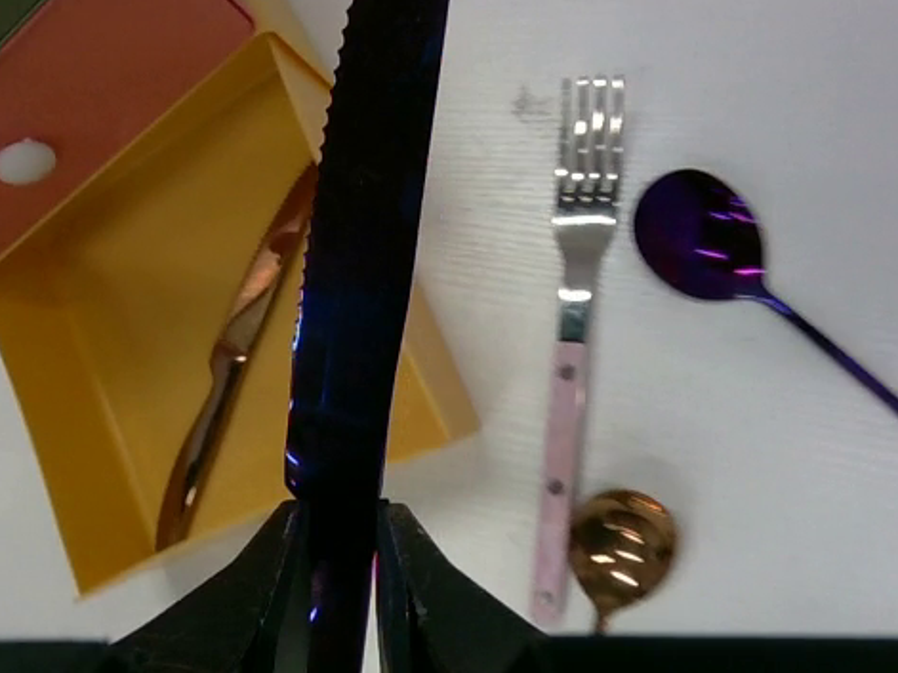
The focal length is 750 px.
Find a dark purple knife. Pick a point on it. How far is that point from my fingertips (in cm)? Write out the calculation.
Where the fingertips would meet: at (342, 519), depth ~ 14.9 cm
Dark purple knife: at (384, 94), depth ~ 11.7 cm
Forward = object depth - fingertip depth = 11.7 - 14.9 = -3.2 cm
Right of the fingertips ~ 0.6 cm
Down from the fingertips ~ -7.1 cm
Total distance = sqrt(forward**2 + right**2 + down**2) = sqrt((-3.2)**2 + 0.6**2 + (-7.1)**2) = 7.8 cm
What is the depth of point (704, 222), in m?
0.264
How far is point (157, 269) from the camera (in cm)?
38.0
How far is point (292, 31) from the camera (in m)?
0.323
